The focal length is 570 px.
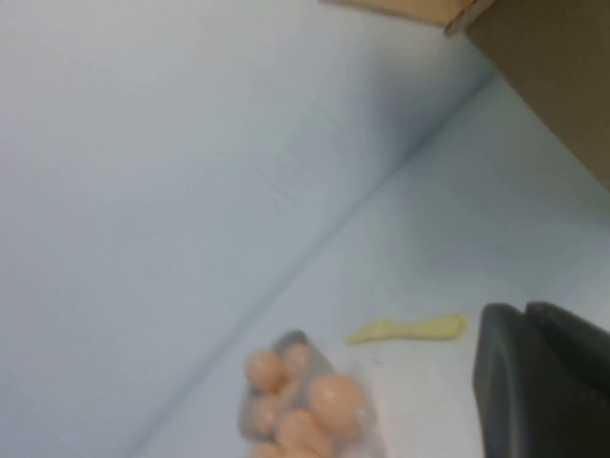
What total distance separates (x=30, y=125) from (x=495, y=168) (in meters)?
0.496

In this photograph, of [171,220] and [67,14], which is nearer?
[67,14]

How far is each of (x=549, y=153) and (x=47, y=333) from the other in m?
0.632

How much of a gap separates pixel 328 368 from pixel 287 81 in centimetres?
35.8

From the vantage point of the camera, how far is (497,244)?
47.5cm

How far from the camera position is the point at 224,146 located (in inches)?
28.92

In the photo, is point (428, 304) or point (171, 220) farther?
point (171, 220)

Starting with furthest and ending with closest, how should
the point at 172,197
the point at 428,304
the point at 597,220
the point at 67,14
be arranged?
1. the point at 172,197
2. the point at 67,14
3. the point at 428,304
4. the point at 597,220

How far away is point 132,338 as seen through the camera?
799mm

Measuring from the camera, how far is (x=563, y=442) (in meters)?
0.068

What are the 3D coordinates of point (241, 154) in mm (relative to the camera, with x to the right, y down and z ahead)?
(-72, -105, 744)

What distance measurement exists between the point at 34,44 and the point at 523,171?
0.508m

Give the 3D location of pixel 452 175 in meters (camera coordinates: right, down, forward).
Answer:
(0.167, -0.065, 0.622)

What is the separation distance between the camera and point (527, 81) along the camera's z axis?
1.024ft

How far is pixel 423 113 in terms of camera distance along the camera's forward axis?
2.435 ft

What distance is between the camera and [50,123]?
646 millimetres

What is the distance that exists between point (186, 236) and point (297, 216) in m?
0.154

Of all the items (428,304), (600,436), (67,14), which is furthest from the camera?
(67,14)

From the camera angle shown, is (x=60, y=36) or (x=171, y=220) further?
(x=171, y=220)

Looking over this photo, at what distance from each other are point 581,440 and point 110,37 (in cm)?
64.9

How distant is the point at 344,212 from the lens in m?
0.793

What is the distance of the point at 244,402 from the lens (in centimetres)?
65.8

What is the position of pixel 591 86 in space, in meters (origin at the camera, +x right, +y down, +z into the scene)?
(0.156, -0.079, 0.309)
